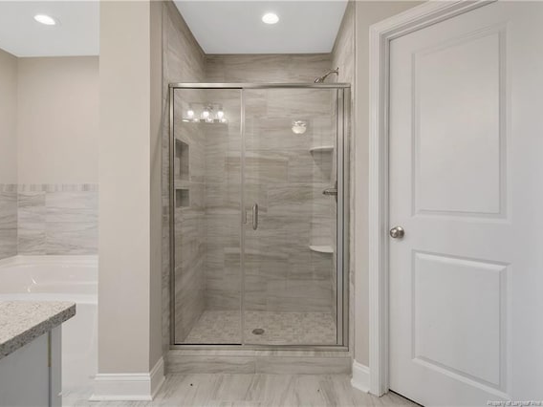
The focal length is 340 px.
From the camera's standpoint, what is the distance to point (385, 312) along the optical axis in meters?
1.84

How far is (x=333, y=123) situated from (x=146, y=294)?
155 centimetres

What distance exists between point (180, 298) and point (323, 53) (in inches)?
95.3

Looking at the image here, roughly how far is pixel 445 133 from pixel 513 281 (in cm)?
73

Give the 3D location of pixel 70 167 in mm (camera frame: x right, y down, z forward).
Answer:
(-1759, -313, 3010)

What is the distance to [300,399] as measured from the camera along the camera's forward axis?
184 centimetres

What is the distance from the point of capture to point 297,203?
7.53 feet

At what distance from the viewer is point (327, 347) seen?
2171 millimetres

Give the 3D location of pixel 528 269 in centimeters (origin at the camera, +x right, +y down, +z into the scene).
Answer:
(106, 27, 135)

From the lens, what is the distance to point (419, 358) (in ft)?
5.75

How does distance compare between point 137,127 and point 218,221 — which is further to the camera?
point 218,221

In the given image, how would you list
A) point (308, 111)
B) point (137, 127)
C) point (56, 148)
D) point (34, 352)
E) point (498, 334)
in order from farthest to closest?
point (56, 148)
point (308, 111)
point (137, 127)
point (498, 334)
point (34, 352)

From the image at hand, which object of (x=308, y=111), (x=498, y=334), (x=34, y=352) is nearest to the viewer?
(x=34, y=352)

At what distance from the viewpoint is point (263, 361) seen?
7.00 ft

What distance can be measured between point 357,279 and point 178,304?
1.18 meters

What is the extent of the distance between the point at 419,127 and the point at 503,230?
635 millimetres

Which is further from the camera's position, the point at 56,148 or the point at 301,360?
the point at 56,148

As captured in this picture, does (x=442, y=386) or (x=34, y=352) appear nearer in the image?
(x=34, y=352)

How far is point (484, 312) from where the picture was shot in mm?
1498

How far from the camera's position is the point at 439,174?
1.64 m

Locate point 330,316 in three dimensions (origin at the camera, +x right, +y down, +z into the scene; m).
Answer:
(0.40, 0.77, 2.26)

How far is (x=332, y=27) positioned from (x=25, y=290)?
325 centimetres

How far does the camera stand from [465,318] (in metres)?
1.57
